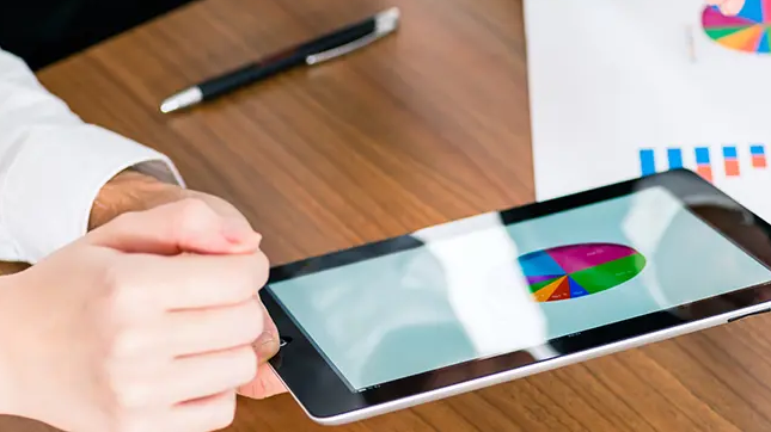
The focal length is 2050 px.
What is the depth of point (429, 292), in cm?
90.4
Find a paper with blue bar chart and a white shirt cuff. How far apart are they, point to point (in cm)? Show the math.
Paper with blue bar chart: at (753, 96), depth ≈ 105.1 cm
White shirt cuff: at (68, 184), depth ≈ 96.6 cm
Offset across the image ≈ 33.3 cm
Depth offset = 105.1 − 96.6 = 8.5 cm
Total distance = √(offset across the image² + depth offset²) = √(33.3² + 8.5²) = 34.4 cm
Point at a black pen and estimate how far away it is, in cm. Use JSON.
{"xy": [287, 61], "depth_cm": 106.7}
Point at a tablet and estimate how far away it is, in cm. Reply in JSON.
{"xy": [528, 295], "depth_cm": 90.0}
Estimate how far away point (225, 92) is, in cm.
105.6
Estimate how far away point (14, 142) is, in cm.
98.4
